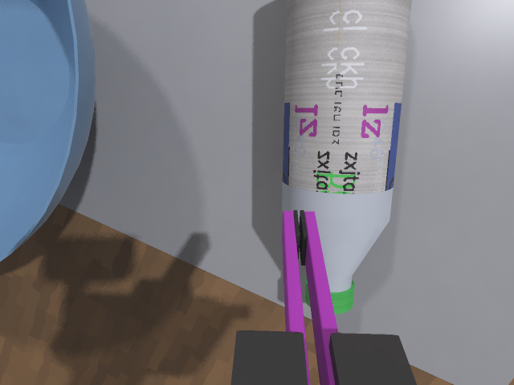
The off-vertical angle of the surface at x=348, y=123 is 85°.
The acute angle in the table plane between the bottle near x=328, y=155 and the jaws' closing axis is 90°.
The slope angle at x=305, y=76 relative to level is 38°.
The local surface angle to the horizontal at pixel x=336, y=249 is 26°.
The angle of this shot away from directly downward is 16°.
